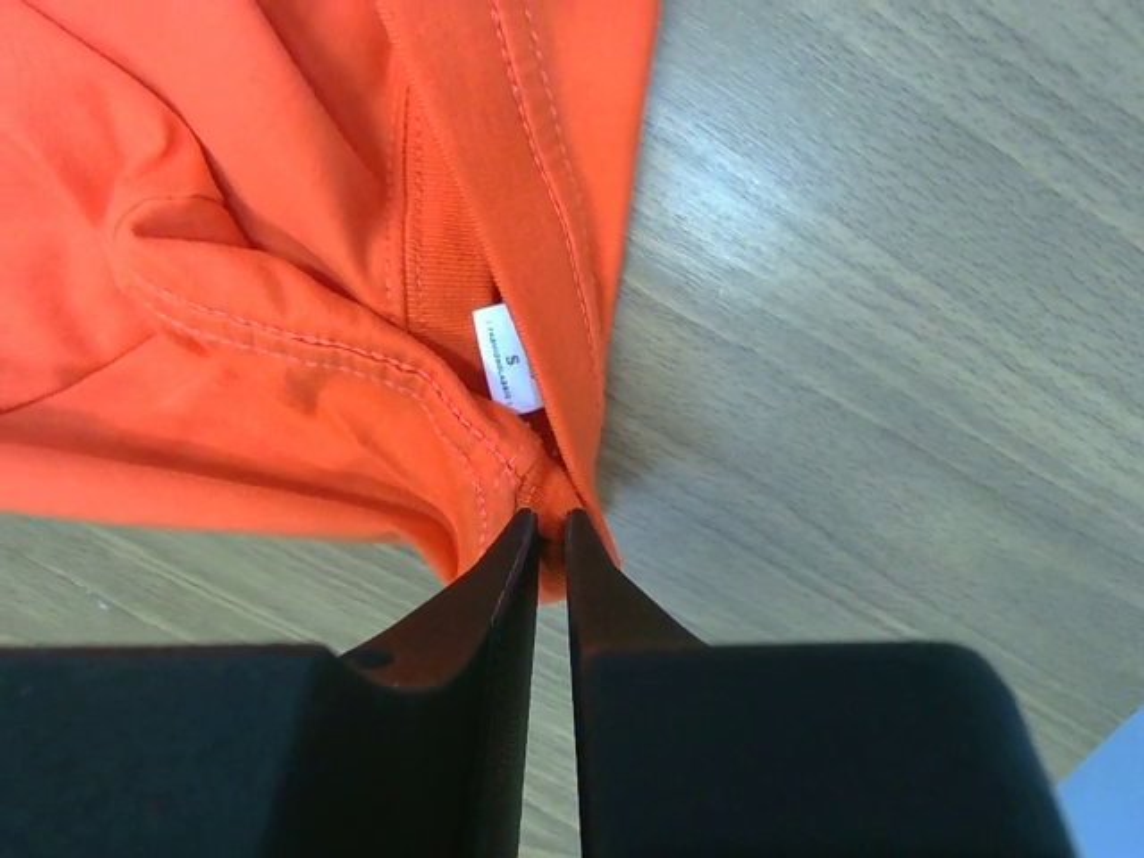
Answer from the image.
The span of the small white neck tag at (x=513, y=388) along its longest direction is 27 mm.
